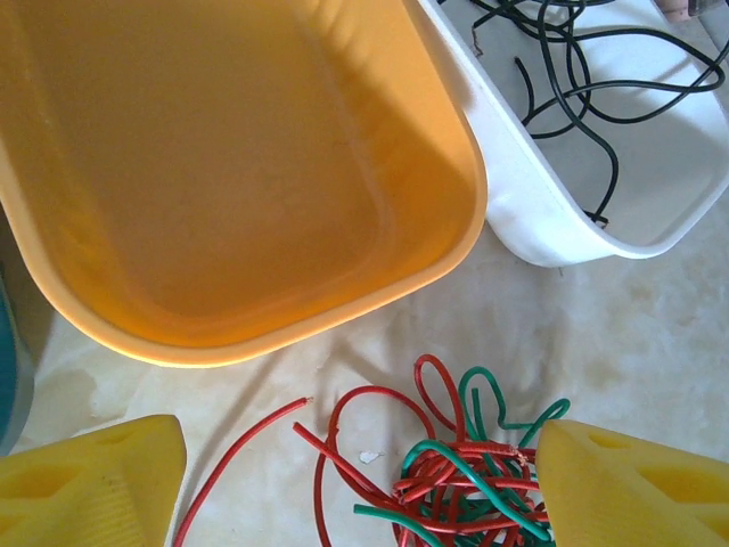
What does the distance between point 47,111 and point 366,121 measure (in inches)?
5.63

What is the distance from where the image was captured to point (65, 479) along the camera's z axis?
2.81 inches

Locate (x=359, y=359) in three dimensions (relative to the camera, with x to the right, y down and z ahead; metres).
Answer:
(0.001, 0.039, 0.214)

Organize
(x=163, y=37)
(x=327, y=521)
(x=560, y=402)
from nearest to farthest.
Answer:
(x=327, y=521) < (x=163, y=37) < (x=560, y=402)

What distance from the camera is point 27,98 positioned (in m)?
0.179

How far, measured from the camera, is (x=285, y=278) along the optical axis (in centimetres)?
20.7

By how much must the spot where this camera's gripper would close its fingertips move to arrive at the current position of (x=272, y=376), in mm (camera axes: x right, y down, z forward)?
(-38, 9, 104)

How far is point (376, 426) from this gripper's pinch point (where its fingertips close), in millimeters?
120

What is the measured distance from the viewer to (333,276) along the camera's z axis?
0.708 ft

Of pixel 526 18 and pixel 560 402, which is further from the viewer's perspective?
pixel 526 18

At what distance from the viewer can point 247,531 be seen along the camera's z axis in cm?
17.8

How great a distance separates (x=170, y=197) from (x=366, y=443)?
14.1 cm

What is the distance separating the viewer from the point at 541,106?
0.292 m

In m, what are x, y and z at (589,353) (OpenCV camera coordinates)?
(0.139, 0.046, 0.266)

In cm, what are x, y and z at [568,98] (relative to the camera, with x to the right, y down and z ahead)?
(14.8, -12.5, 31.1)

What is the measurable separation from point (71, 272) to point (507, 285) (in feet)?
0.697

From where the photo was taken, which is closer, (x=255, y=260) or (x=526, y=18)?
(x=255, y=260)

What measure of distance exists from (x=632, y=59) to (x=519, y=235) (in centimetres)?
15.6

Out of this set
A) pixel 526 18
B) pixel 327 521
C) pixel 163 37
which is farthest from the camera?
pixel 526 18

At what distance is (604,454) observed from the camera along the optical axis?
7.4 centimetres

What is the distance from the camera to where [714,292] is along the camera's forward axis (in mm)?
324

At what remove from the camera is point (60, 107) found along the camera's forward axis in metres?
0.190

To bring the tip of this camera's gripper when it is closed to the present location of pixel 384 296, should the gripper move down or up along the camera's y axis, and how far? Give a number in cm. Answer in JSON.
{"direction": "up", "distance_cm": 2.8}

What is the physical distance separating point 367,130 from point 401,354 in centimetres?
11.6

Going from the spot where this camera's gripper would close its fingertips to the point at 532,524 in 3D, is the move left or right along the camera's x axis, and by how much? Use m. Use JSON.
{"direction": "right", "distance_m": 0.064}

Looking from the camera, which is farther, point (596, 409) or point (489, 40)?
point (489, 40)

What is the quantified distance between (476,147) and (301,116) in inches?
3.78
